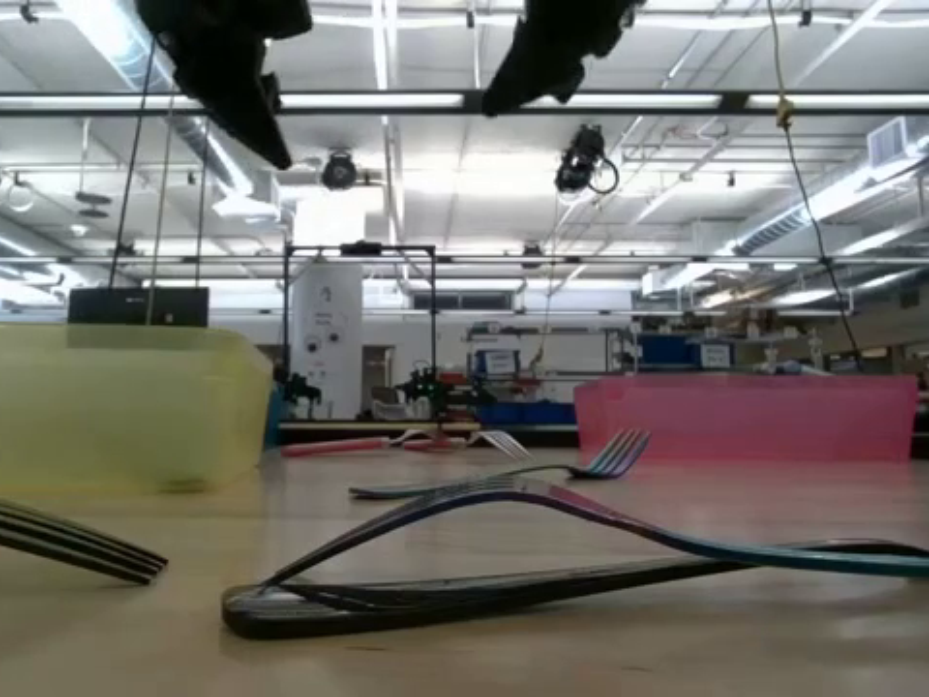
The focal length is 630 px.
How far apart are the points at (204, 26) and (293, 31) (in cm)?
10.3
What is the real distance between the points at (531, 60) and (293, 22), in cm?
19.2
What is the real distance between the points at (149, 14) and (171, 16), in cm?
1.2
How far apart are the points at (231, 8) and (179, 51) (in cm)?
4.7
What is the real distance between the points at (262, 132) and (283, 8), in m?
0.10
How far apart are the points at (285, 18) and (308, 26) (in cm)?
2.2
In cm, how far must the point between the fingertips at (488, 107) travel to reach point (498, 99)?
1.4
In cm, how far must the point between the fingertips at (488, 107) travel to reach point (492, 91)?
1.4
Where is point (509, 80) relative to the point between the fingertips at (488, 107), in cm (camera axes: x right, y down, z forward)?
1.1, -1.1, -1.6
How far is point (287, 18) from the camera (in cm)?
47.0
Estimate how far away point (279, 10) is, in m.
0.46
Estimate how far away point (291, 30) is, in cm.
48.6
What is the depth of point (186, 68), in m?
0.46
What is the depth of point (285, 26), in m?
0.48
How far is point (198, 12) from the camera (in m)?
0.39
